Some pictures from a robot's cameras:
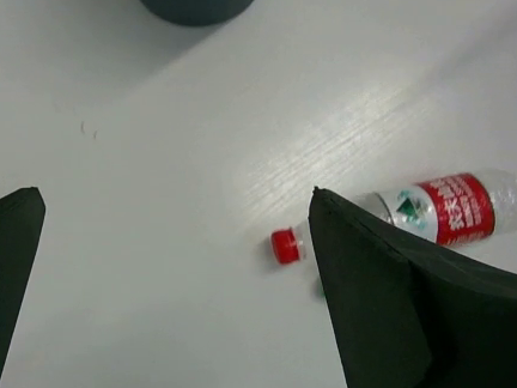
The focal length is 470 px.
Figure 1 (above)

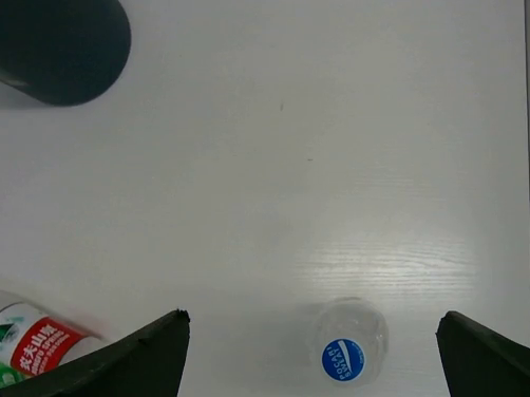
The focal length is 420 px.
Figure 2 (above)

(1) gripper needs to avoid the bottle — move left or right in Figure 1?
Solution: left
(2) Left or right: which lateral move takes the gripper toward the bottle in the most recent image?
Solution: left
